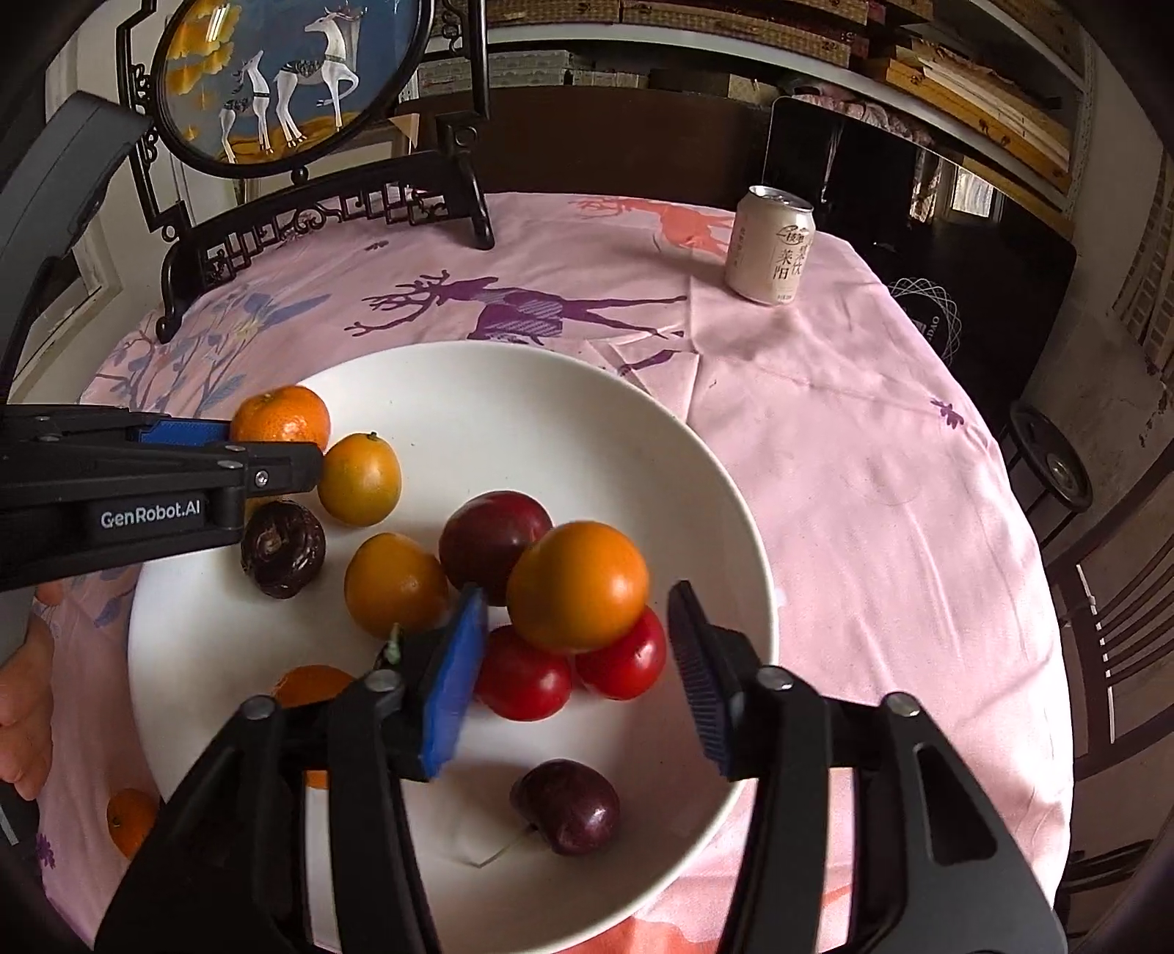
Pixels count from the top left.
Suppose a sound pulse were emitted from the camera. Which would it hit sooner, the orange fruit located at [577, 591] or the drink can located at [772, 233]? Format: JSON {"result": "the orange fruit"}
Suppose the robot is aiming for the drink can located at [772, 233] but is positioned above the orange fruit located at [577, 591] by mistake. To fix this, should it move left or right? Format: JSON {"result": "right"}
If you pan a magnifier upward starting at the photo's bottom edge, which of the drink can located at [772, 233] or the orange fruit located at [577, 591] does it pass over first? Format: JSON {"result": "the orange fruit"}
Suppose we store range-from-camera for the orange fruit located at [577, 591] and the drink can located at [772, 233]. Which gets the minimum of the two ranges, the drink can located at [772, 233] or the orange fruit located at [577, 591]? Format: JSON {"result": "the orange fruit"}
When the drink can located at [772, 233] is pulled away from the orange fruit located at [577, 591], which side of the drink can located at [772, 233] goes first, right or left? Format: JSON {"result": "right"}
To reach the dark wrinkled fruit located at [283, 548] from the image centre, should the gripper move away from or towards the image's right edge? Format: JSON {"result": "away from"}
